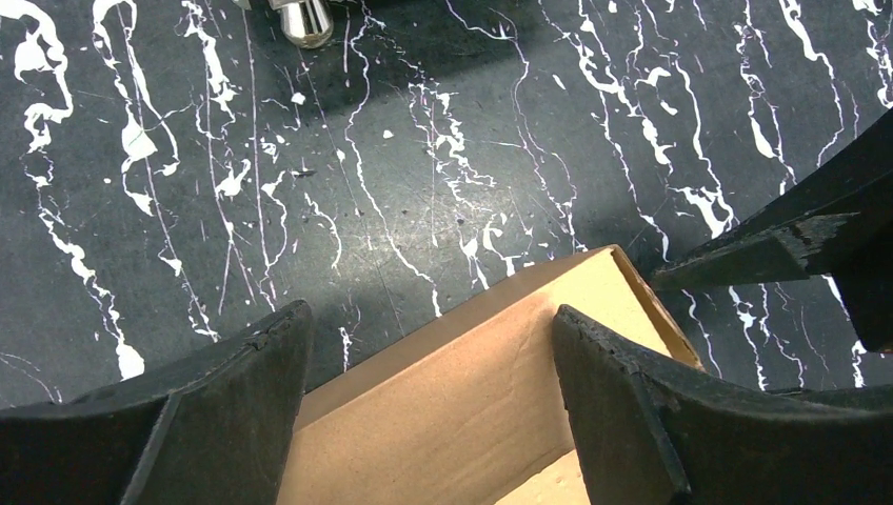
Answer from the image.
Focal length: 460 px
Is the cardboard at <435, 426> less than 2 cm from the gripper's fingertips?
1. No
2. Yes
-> 1
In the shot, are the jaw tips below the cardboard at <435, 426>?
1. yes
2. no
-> 2
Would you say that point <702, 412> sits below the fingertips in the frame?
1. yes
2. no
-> 1
